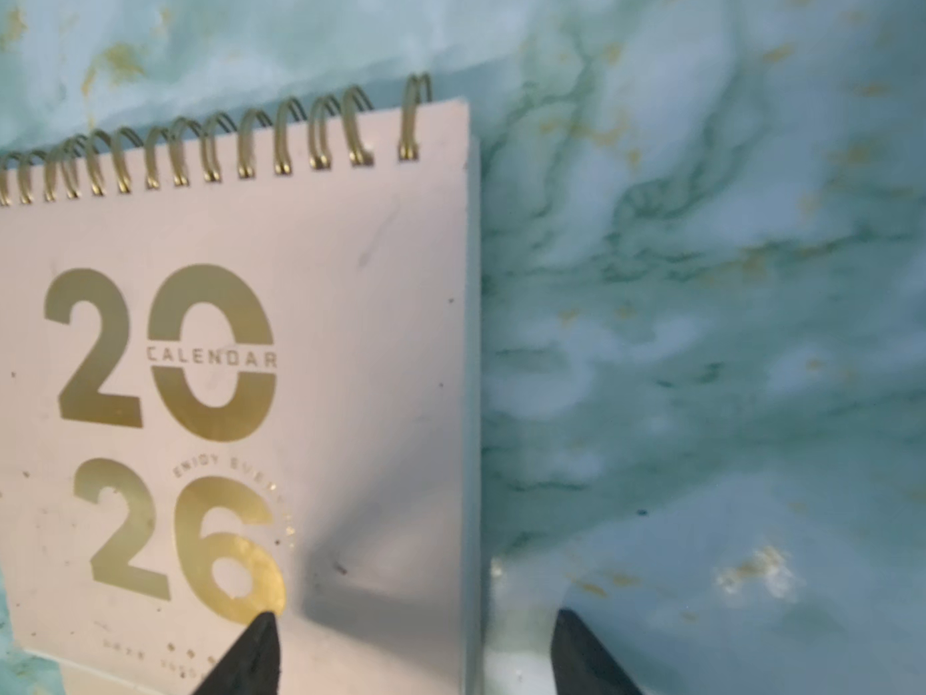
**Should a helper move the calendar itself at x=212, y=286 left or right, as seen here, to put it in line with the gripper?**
right

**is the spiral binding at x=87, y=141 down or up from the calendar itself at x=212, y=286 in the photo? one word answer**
up

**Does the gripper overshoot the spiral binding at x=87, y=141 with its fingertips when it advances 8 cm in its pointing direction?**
Yes

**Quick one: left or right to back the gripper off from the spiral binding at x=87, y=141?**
right

